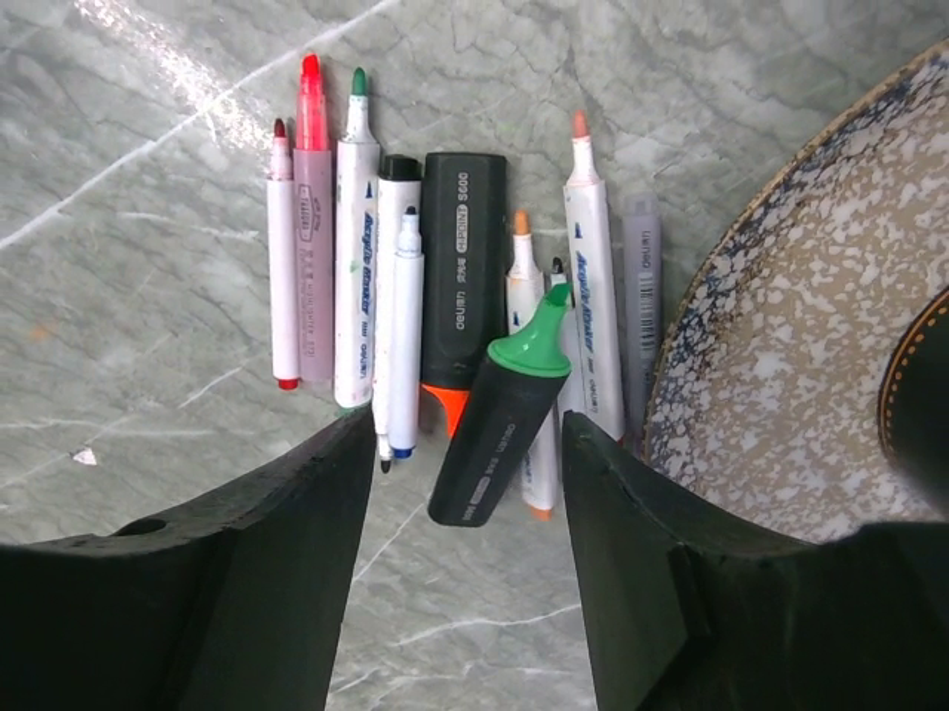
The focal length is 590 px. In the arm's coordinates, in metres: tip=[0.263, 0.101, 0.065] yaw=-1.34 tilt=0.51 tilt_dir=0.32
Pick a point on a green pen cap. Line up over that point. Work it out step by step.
Green pen cap: at (528, 351)
Spot straight below the gripper: (474, 375)
Gap right in the picture ≈ 0.016 m
Gap up in the picture ≈ 0.010 m
Picture right, in the arm's axes = (cos(yaw), sin(yaw)) = (cos(-1.34), sin(-1.34)) = (0.229, -0.973)
Picture up, in the arm's axes = (-sin(yaw), cos(yaw)) = (0.973, 0.229)
Move = gap right * picture right + gap up * picture up = 0.016 * (0.229, -0.973) + 0.010 * (0.973, 0.229) = (0.013, -0.013) m
Target = tip + move = (0.263, 0.101) + (0.013, -0.013) = (0.276, 0.088) m
Distance to move = sqrt(0.013^2 + (-0.013)^2) = 0.018 m
Lined up before moving (within 0.02 m)? 0.018 < 0.02, so yes
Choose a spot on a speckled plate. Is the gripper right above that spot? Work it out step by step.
Speckled plate: at (795, 311)
Spot straight below the gripper: (474, 375)
Gap right in the picture ≈ 0.099 m
Gap up in the picture ≈ 0.017 m
Picture right, in the arm's axes = (cos(yaw), sin(yaw)) = (cos(-1.34), sin(-1.34)) = (0.229, -0.973)
Picture up, in the arm's axes = (-sin(yaw), cos(yaw)) = (0.973, 0.229)
Move = gap right * picture right + gap up * picture up = 0.099 * (0.229, -0.973) + 0.017 * (0.973, 0.229) = (0.039, -0.092) m
Target = tip + move = (0.263, 0.101) + (0.039, -0.092) = (0.302, 0.009) m
Distance to move = sqrt(0.039^2 + (-0.092)^2) = 0.100 m
Lined up (within 0.02 m)? 0.100 >= 0.02, so no
